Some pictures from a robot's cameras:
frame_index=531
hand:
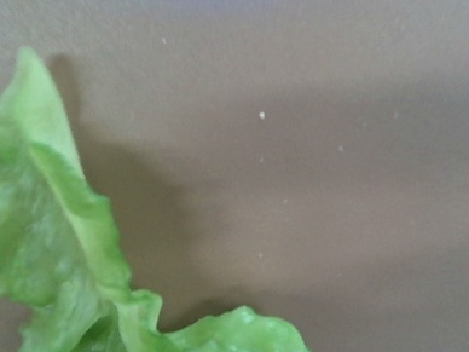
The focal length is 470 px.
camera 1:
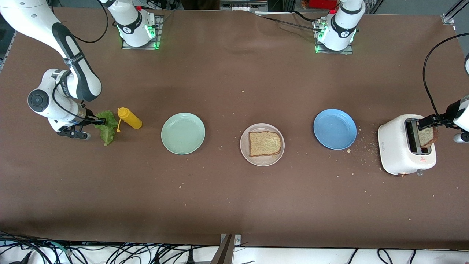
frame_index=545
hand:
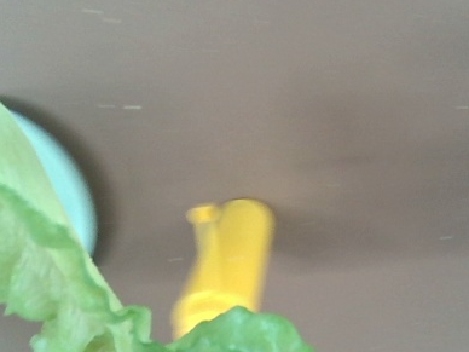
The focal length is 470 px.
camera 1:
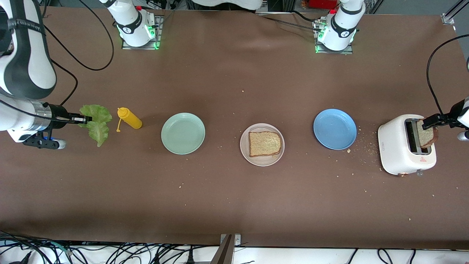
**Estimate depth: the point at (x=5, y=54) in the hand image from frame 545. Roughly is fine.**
40 cm

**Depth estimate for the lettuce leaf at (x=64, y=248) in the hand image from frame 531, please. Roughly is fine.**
14 cm

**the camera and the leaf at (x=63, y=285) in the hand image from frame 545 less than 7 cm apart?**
no

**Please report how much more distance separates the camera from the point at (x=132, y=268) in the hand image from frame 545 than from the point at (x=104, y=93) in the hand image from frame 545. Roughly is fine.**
7 cm

